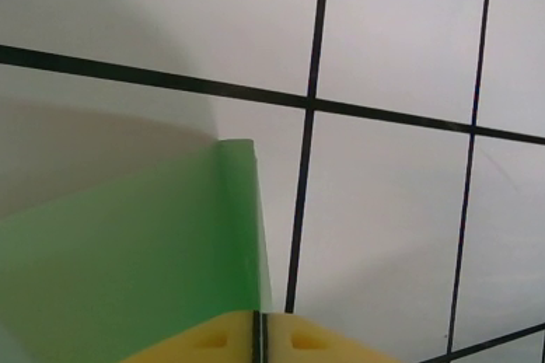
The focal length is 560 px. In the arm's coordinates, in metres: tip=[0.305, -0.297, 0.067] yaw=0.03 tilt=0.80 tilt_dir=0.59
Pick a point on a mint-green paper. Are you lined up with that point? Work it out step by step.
Mint-green paper: pixel (28, 303)
Going straight down, the gripper lands at: (108, 264)
Error right in the picture ≈ -0.020 m
Error up in the picture ≈ -0.005 m
Picture right, in the arm's axes = (cos(yaw), sin(yaw)) = (cos(0.03), sin(0.03)) = (1.000, 0.030)
Picture up, in the arm's axes = (-sin(yaw), cos(yaw)) = (-0.030, 1.000)
Move = error right * picture right + error up * picture up = -0.020 * (1.000, 0.030) + (-0.005) * (-0.030, 1.000) = (-0.020, -0.006) m
New position = tip + move = (0.305, -0.297) + (-0.020, -0.006) = (0.285, -0.303) m
Length of the move = sqrt((-0.020)^2 + (-0.006)^2) = 0.021 m
Lined up (within 0.02 m)? 0.021 >= 0.02, so no
